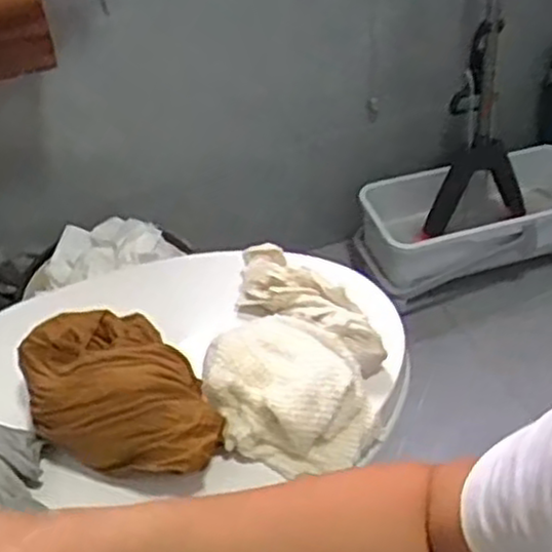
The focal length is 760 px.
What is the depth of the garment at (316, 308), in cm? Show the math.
Edges: (241, 274), (385, 350)
Real size ≈ 17.4 cm
Size in pixels = √((385 - 241)² + (350 - 274)²) = 163 px
Distance from the camera = focal length · real size / size in pixels = 760 · 17.4 / 163 = 81.1 cm
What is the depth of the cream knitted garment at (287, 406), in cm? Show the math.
Edges: (203, 390), (365, 390)
Real size ≈ 15.8 cm
Size in pixels = 365 - 203 = 162 px
Distance from the camera = focal length · real size / size in pixels = 760 · 15.8 / 162 = 74.1 cm
